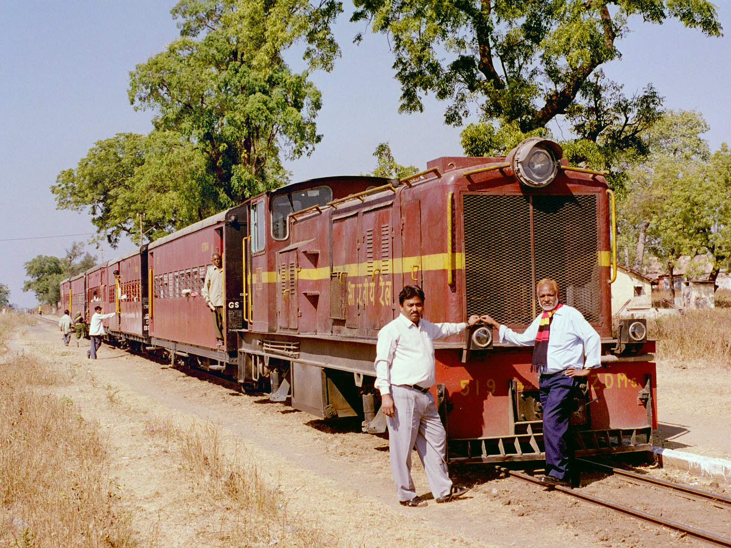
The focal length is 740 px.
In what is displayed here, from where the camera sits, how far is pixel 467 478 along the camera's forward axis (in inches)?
282

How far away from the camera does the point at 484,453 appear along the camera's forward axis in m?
6.88

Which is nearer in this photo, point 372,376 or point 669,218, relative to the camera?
point 372,376

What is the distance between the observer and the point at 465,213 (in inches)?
287

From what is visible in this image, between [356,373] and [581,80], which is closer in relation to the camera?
[356,373]

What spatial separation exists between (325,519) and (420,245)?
10.1 ft

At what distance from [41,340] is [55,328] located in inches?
747

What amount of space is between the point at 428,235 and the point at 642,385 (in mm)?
2604

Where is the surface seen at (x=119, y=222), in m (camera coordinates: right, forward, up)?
(-15.17, 46.08, 3.18)

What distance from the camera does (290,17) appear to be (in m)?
18.9

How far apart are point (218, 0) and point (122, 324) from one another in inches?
698

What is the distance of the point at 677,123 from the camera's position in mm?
62405

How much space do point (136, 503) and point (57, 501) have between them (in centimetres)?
67

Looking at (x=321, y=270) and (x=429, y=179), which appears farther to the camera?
(x=321, y=270)

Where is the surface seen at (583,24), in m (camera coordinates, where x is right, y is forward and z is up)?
(4.28, 14.48, 4.88)

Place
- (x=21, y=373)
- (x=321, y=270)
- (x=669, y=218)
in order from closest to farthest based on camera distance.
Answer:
(x=321, y=270), (x=21, y=373), (x=669, y=218)

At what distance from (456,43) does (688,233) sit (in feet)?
69.6

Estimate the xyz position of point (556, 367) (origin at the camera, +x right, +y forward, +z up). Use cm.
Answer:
(168, 652, -83)

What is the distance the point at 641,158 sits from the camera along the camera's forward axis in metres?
17.4

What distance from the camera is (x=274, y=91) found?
30.3 m

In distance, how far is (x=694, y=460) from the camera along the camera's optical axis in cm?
703

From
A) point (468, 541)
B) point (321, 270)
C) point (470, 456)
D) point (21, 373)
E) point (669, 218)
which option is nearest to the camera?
point (468, 541)

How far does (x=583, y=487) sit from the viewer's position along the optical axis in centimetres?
655
